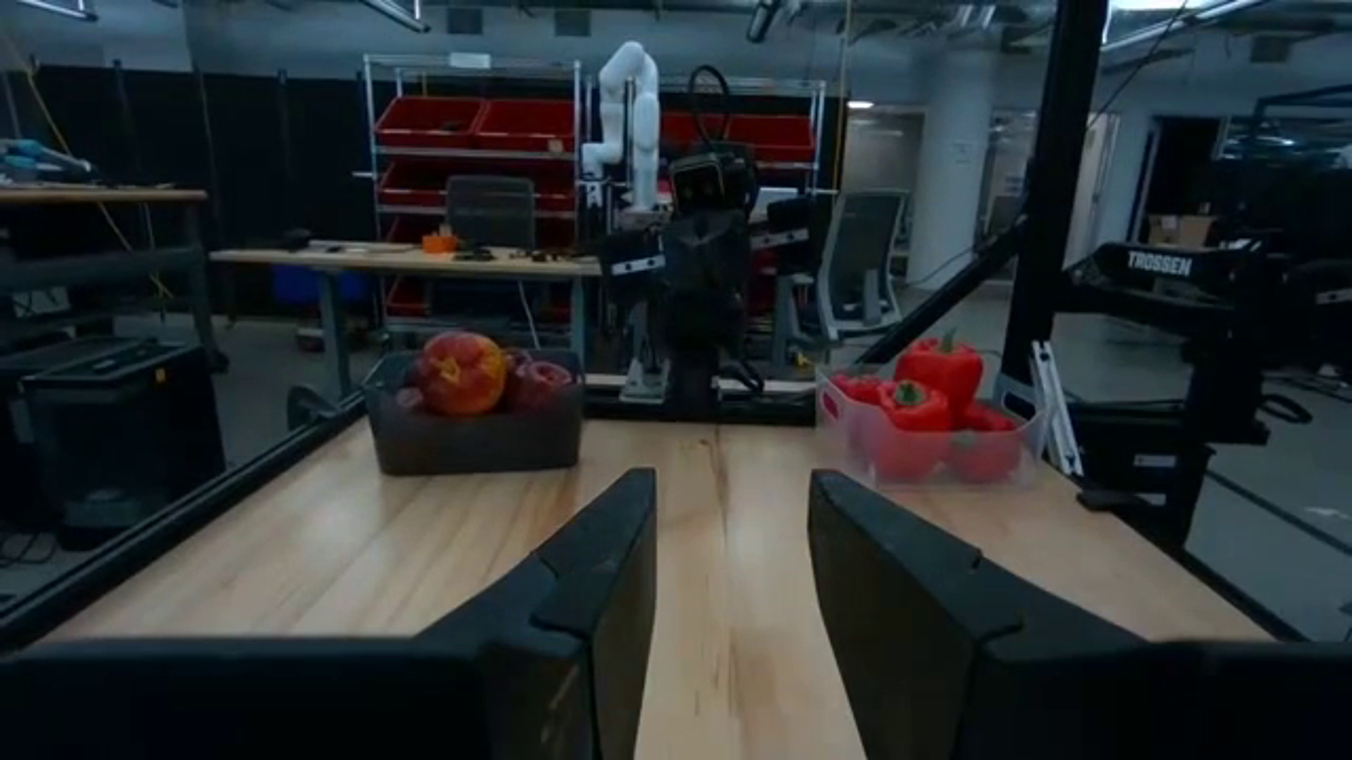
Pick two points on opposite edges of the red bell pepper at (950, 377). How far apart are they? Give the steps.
True span: about 7.3 cm
Endpoints: (912, 345), (973, 397)
Apparent span = sqrt((973 - 912)^2 + (397 - 345)^2) = 80 px
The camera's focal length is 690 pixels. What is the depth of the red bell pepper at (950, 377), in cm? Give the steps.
Distance = focal length * true span / apparent span = 690 * 7.3 / 80 = 63.0 cm
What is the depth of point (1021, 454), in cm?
62.2
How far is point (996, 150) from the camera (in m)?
4.441
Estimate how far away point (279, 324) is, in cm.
444.8
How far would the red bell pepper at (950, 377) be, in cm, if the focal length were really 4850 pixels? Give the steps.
Distance = focal length * true span / apparent span = 4850 * 7.3 / 80 = 442.6 cm
